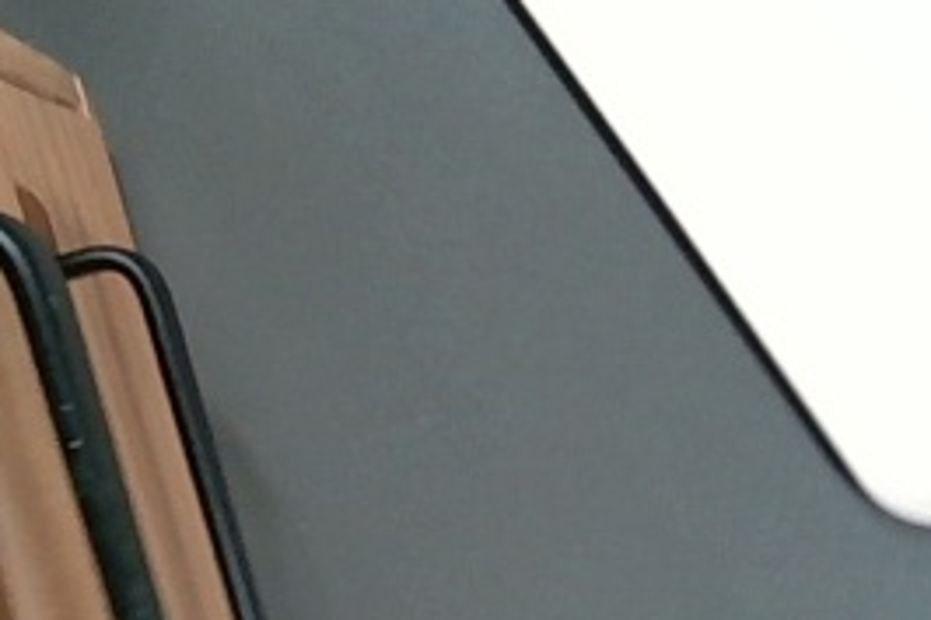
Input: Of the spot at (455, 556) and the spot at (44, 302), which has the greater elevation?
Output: The spot at (44, 302).
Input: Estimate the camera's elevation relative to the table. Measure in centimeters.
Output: ~50.4 cm.
